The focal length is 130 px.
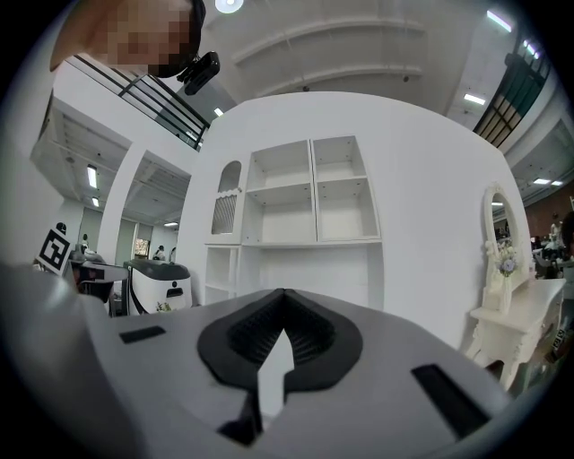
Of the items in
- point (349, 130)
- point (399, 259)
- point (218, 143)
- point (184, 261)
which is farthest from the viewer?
point (218, 143)

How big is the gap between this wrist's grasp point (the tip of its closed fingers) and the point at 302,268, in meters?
0.80

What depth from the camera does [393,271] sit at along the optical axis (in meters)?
0.64

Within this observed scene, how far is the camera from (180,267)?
3.349 ft

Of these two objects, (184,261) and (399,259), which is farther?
(184,261)

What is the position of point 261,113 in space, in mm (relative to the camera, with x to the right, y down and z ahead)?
(-333, -1477, 1466)

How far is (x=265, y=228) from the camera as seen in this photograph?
0.98 metres

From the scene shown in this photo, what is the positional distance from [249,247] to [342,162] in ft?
2.90

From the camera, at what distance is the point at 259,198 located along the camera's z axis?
890mm

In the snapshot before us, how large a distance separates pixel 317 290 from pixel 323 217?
1.568ft

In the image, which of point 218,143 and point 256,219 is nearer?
point 256,219

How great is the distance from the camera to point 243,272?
715mm

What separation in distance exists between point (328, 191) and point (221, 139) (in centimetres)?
179.8

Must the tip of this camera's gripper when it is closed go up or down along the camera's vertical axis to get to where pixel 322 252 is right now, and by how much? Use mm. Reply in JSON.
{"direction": "down", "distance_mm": 121}

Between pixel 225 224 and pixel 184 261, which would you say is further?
pixel 184 261

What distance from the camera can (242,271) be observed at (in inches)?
27.80

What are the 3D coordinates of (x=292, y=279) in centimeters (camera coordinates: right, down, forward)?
(4.1, 36.3, 87.3)

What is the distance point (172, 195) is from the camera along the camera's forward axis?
2.67 metres

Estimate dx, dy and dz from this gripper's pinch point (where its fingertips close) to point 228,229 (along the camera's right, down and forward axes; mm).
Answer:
(-340, -32, 657)

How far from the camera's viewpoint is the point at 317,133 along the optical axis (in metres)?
1.05

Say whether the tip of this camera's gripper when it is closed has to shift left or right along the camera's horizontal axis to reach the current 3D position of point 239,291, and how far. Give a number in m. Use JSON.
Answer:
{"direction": "left", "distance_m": 0.244}

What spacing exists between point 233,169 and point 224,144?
106.8cm

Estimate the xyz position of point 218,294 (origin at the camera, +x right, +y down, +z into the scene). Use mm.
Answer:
(-479, 484, 829)

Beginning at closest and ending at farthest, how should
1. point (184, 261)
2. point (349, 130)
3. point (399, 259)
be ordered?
point (399, 259), point (349, 130), point (184, 261)

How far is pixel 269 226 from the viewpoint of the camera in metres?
0.98

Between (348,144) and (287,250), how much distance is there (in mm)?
817

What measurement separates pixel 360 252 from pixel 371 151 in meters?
0.73
